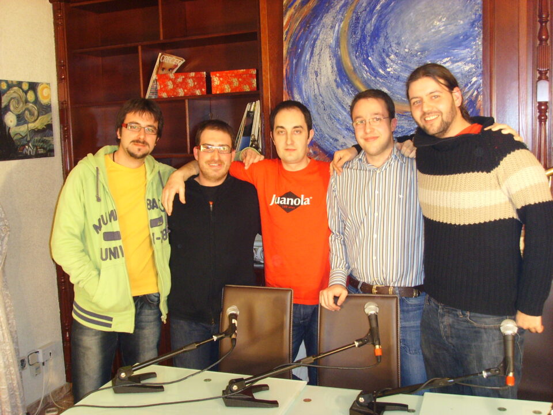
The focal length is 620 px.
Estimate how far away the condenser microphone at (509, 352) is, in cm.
183.9
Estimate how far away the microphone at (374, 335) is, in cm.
222.3
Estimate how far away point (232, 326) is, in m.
2.415
